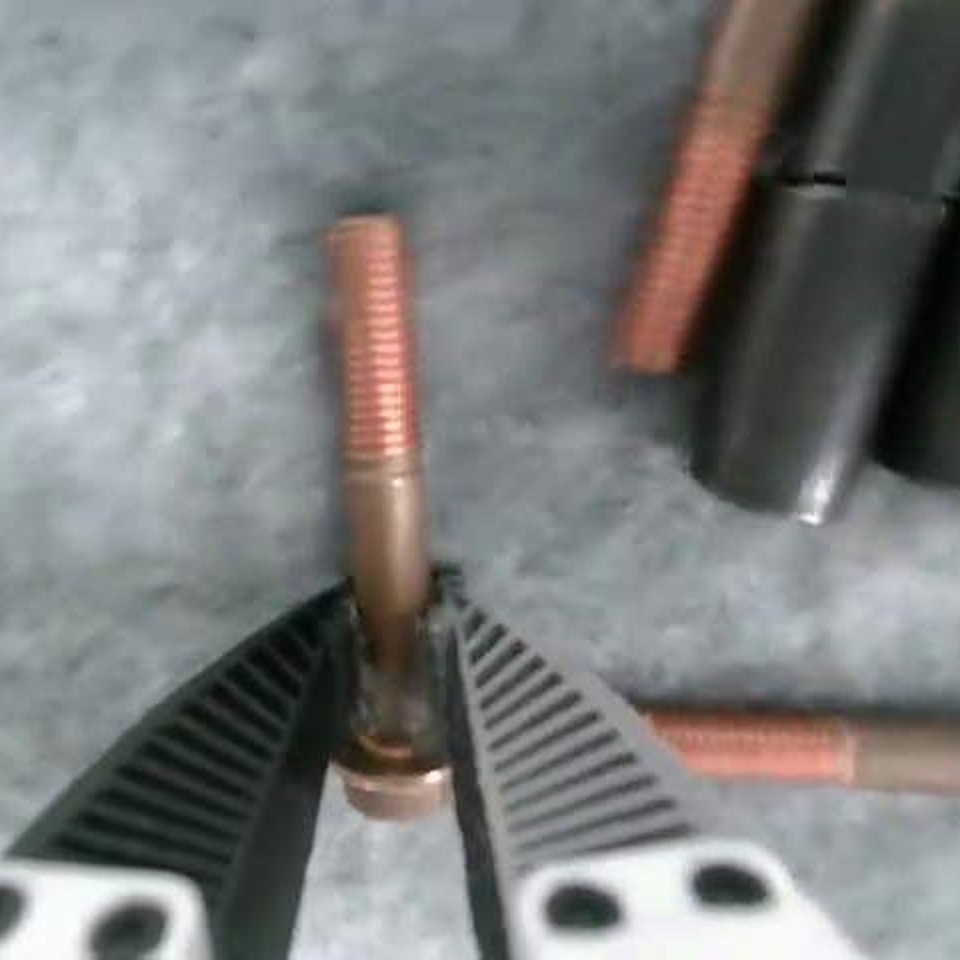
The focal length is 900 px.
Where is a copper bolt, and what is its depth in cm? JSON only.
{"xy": [751, 59], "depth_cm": 10.6}
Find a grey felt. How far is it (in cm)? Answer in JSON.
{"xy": [49, 415], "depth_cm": 12.7}
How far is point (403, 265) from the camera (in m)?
0.116
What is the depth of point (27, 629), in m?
0.139
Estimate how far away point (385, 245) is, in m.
0.114
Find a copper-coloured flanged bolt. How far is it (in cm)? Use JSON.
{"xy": [391, 765], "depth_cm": 12.4}
